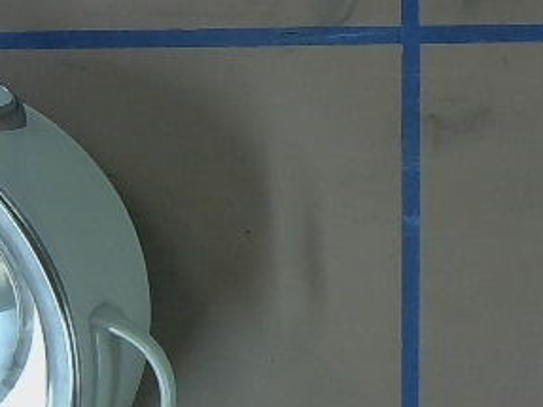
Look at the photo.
In this picture, how far from the camera is the spot at pixel x=504, y=250? It's 48.5 centimetres away.
Calculate the distance from the spot at pixel x=504, y=250 to the spot at pixel x=383, y=400. Somewhere around 11.0 centimetres.
Find the distance between the spot at pixel x=105, y=36 and the spot at pixel x=504, y=330. Just about 27.7 centimetres.
What's the camera depth reading for the spot at pixel x=252, y=88? Roughly 48.4 centimetres.
For this image, determine the depth of the spot at pixel x=105, y=36. Roughly 48.8 centimetres from the viewpoint.
